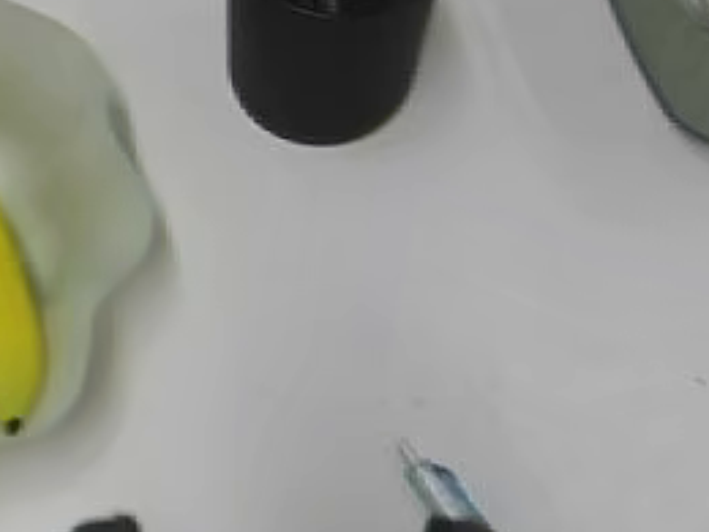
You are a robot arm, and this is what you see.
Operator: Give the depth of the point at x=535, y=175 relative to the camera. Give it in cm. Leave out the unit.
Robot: 54.4
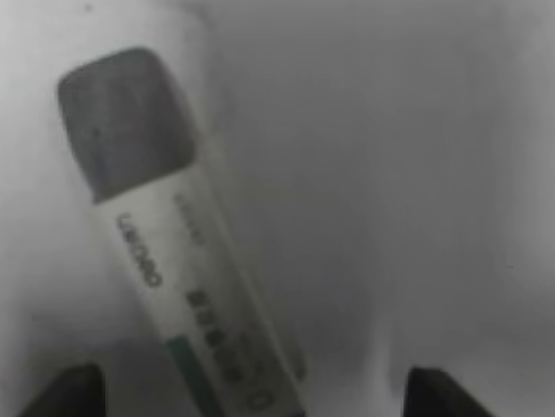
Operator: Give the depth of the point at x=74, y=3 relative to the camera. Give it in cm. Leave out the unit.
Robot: 10.9
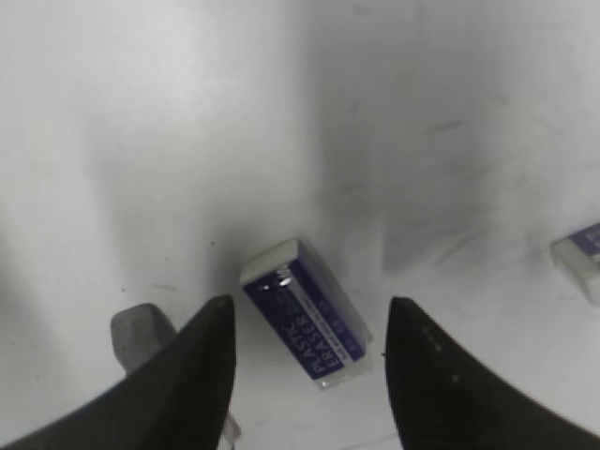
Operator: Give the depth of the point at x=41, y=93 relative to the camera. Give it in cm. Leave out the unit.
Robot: 12.2
